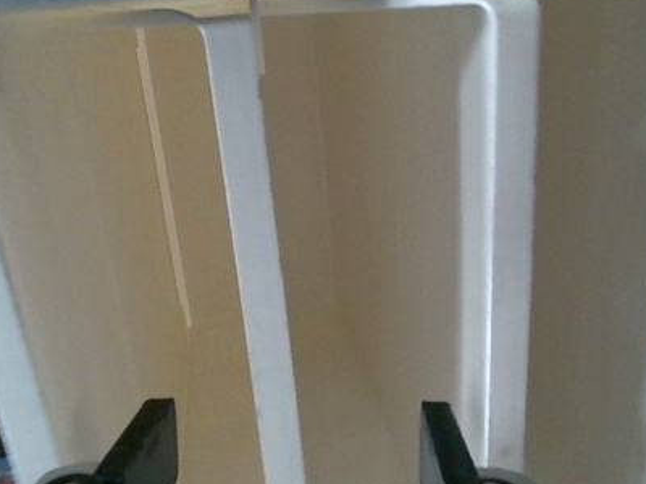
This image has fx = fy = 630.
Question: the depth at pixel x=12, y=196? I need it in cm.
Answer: 15.8cm

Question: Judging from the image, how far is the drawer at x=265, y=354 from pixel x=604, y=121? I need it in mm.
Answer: 139mm

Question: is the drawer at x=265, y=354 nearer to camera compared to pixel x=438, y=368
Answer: yep

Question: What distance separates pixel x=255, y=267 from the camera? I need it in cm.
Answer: 16.2cm

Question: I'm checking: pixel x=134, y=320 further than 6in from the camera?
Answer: yep

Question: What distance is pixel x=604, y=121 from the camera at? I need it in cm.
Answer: 21.0cm

